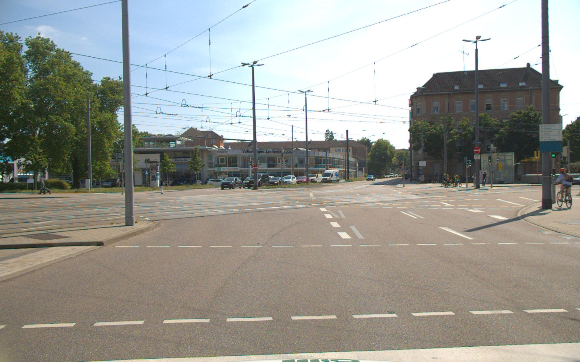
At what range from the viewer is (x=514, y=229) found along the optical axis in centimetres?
1511

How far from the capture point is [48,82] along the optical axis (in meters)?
61.7

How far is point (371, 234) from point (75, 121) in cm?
6099

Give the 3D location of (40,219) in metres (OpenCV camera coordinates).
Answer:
(-9.85, 1.53, 18.89)

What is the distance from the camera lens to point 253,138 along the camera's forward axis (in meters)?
55.6

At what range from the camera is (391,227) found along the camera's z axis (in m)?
15.3

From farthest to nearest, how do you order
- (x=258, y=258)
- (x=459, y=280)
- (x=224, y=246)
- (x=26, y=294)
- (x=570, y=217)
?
(x=570, y=217) > (x=224, y=246) > (x=258, y=258) > (x=459, y=280) > (x=26, y=294)

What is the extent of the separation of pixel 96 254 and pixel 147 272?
2.18 metres

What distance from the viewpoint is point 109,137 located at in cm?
7214

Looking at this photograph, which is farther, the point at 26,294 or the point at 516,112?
the point at 516,112

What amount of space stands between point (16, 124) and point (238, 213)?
49.8 metres

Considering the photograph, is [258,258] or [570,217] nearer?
[258,258]

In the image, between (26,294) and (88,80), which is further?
(88,80)

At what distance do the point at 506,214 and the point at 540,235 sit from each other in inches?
267

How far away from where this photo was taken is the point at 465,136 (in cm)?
7960

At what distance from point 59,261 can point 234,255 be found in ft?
10.3

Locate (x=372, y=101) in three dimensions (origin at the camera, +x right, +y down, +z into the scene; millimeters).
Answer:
(4656, -4366, 29232)

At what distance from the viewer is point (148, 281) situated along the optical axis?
286 inches

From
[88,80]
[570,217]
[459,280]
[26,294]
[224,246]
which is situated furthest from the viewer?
[88,80]

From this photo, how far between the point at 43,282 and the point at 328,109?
2585 cm

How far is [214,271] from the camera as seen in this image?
8.08 metres

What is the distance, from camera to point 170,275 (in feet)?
25.3

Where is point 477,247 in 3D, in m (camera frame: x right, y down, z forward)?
(4.19, 1.51, 11.21)
